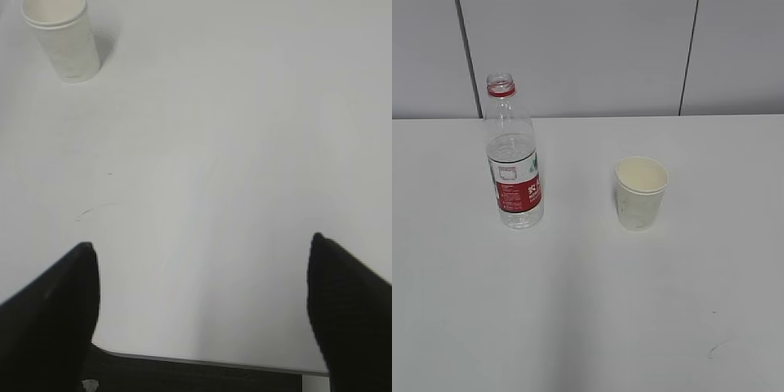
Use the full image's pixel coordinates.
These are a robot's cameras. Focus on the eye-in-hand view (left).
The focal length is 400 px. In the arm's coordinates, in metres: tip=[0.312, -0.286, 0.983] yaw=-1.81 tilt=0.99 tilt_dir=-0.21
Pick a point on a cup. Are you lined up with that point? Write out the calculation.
Cup: pixel (65, 36)
Where the gripper would land, going straight down: (213, 369)
Gap right in the picture ≈ -0.143 m
Gap up in the picture ≈ 0.304 m
Picture right, in the arm's axes = (cos(yaw), sin(yaw)) = (cos(-1.81), sin(-1.81)) = (-0.237, -0.972)
Picture up, in the arm's axes = (-sin(yaw), cos(yaw)) = (0.972, -0.237)
Move = gap right · picture right + gap up · picture up = -0.143 · (-0.237, -0.972) + 0.304 · (0.972, -0.237) = (0.329, 0.067) m
Target = tip + move = (0.312, -0.286) + (0.329, 0.067) = (0.641, -0.219) m
Length of the move = √(0.329² + 0.067²) = 0.336 m
Lined up (within 0.02 m)? 0.336 ≥ 0.02, so no
